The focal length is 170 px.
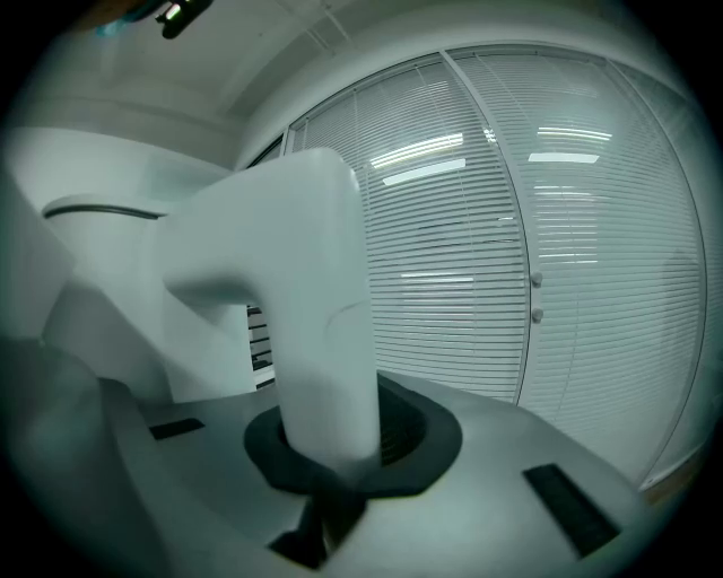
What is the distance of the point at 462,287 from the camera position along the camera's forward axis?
498 millimetres

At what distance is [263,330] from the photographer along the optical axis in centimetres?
210.0

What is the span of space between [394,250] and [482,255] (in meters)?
0.301

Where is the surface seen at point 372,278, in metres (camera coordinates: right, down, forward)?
(0.047, -0.030, 0.665)

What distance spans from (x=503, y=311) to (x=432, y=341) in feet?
0.824

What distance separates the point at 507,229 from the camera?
1.375 feet

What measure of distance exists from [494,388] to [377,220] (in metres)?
0.741

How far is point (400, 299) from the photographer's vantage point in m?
0.606

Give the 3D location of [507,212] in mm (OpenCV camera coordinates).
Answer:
(466, -231, 415)

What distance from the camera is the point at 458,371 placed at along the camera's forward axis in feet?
1.624

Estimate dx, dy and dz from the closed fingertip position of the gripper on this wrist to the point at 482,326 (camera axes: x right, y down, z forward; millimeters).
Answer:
(393, 77, 356)

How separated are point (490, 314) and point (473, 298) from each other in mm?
74

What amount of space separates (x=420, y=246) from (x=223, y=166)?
8.827 feet

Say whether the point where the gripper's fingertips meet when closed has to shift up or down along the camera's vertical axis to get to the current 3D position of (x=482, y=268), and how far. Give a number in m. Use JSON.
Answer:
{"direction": "up", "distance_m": 0.108}

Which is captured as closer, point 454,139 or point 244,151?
point 454,139

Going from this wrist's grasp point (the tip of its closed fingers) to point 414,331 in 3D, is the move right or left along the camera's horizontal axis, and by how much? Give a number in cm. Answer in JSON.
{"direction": "right", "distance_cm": 19.7}

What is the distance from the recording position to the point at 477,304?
0.474 metres

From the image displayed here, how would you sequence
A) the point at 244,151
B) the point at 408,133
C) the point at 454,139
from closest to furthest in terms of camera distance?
the point at 454,139 < the point at 408,133 < the point at 244,151

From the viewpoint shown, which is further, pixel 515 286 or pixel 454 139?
pixel 454 139

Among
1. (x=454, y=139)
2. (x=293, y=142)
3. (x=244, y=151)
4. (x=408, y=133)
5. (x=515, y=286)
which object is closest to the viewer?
(x=515, y=286)

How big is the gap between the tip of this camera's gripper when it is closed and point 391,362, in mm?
583

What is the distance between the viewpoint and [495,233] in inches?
17.36

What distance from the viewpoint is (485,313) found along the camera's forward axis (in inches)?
18.11

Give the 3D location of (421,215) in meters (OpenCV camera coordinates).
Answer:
(0.220, -0.253, 0.563)

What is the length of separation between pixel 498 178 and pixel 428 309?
0.512 meters

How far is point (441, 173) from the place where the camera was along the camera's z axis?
1.703 feet

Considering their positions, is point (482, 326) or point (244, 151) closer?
point (482, 326)
